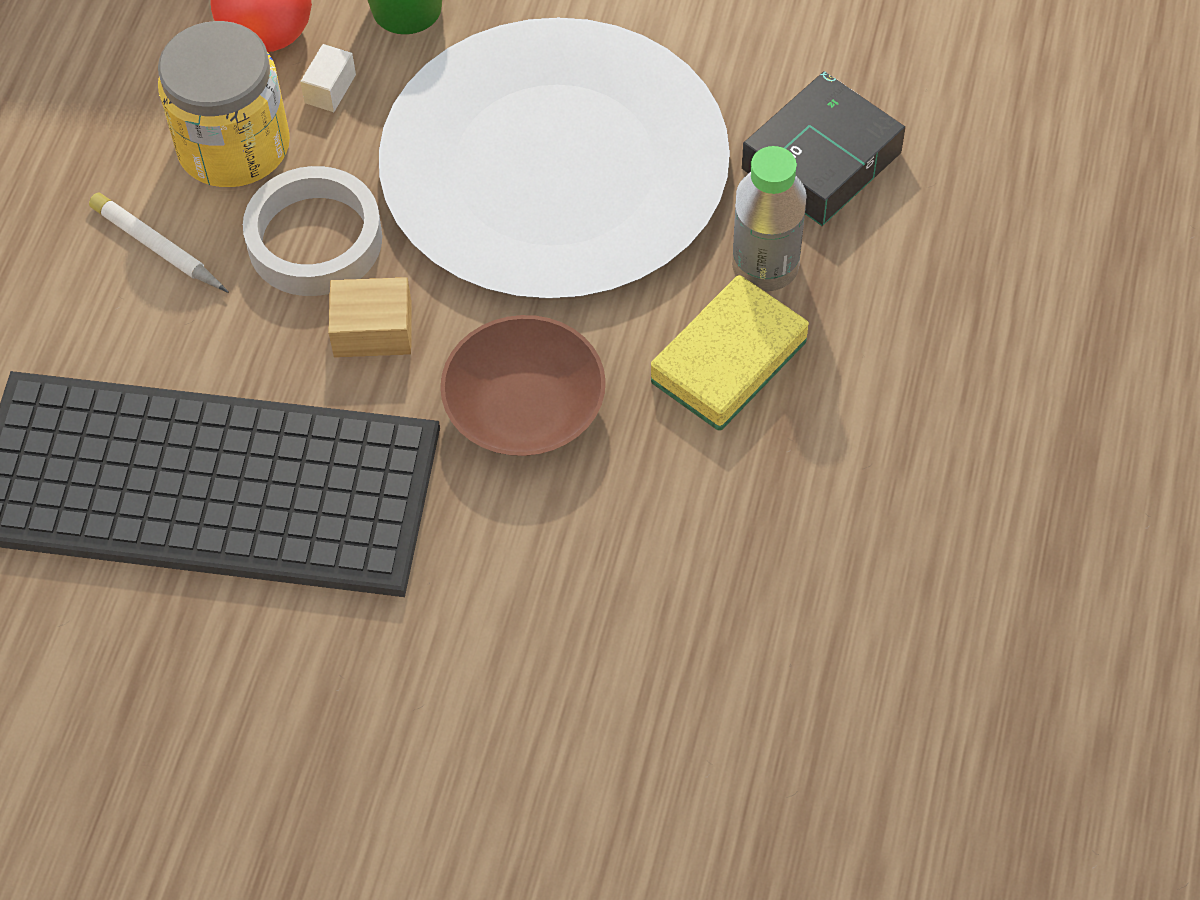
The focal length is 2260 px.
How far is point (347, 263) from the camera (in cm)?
158.4
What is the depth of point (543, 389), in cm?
155.2
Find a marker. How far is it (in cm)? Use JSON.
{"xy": [153, 240], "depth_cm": 161.1}
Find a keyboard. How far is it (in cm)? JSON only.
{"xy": [212, 483], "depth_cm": 150.8}
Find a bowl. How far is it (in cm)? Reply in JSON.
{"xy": [523, 385], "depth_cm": 155.4}
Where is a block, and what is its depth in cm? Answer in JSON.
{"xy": [328, 78], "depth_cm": 166.5}
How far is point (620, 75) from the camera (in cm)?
168.4
